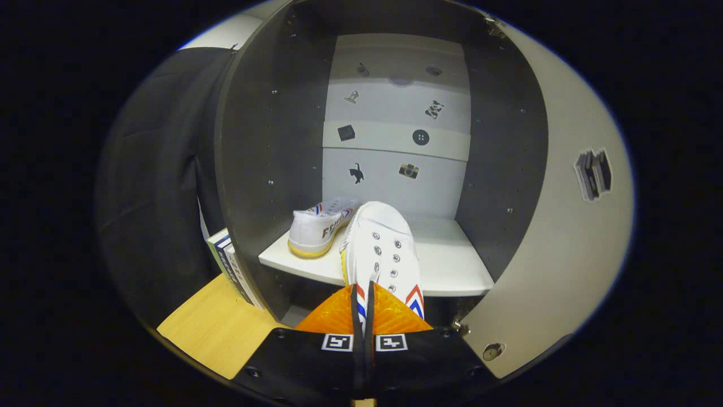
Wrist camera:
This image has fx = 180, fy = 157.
Input: camera to the white shelf located at (x=452, y=260) distance pls
Tell me briefly.
Output: Depth: 10.0 inches.
Input: The pale back panel located at (x=395, y=186) or the spot at pixel (x=290, y=294), which one's closer? Answer in a sentence.
Output: The spot at pixel (x=290, y=294) is closer.
Input: The spot at pixel (x=281, y=267) is how far from the camera? Tell me briefly.
Output: 8.6 inches or so.
Input: Is the shoe cabinet located at (x=265, y=157) more remote from the camera than the spot at pixel (x=237, y=142)?
Output: yes
Input: Please give distance of the shoe cabinet located at (x=265, y=157) from the pale back panel located at (x=395, y=186). Answer in a sentence.
Output: They're about 11.1 inches apart.
Input: Give me the range from the camera to the spot at pixel (x=400, y=160). Answer in a sentence.
Output: I'd say 15.3 inches.
Input: Estimate the distance from the camera to the spot at pixel (x=486, y=164). Tell me briefly.
Output: 10.8 inches.
